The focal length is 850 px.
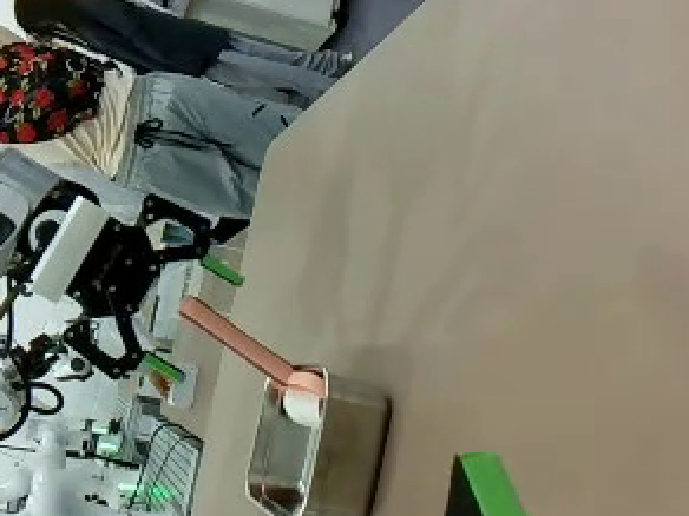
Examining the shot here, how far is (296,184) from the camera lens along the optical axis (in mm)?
1088

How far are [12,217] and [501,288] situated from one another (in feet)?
1.164

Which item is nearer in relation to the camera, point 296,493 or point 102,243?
point 102,243

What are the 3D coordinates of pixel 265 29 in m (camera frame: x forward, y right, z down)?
(4.394, -0.400, -1.210)

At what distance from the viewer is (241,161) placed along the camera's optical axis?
2016 mm

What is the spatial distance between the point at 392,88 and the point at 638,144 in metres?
0.413

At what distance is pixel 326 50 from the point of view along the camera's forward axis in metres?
4.506

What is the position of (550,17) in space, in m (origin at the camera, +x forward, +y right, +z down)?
(0.542, 0.140, -0.158)

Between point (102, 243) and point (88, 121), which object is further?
point (88, 121)

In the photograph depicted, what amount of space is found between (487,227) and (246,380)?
589mm

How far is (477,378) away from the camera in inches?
20.93

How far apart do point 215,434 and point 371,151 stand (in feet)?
1.784

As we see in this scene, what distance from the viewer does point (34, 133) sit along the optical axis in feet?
6.430

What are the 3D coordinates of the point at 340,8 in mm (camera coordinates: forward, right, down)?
(4260, 2, -1279)

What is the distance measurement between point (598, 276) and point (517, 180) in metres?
0.122

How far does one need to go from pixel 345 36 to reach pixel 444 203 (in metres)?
3.604

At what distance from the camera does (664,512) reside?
1.130 ft

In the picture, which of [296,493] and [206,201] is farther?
[206,201]

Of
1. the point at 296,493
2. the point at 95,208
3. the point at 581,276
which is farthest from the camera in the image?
the point at 296,493

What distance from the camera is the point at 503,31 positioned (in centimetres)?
60.7

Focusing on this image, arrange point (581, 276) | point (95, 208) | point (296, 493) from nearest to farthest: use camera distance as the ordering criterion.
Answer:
point (581, 276), point (95, 208), point (296, 493)

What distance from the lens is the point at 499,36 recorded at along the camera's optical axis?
0.611 metres

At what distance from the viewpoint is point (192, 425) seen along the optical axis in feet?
7.730
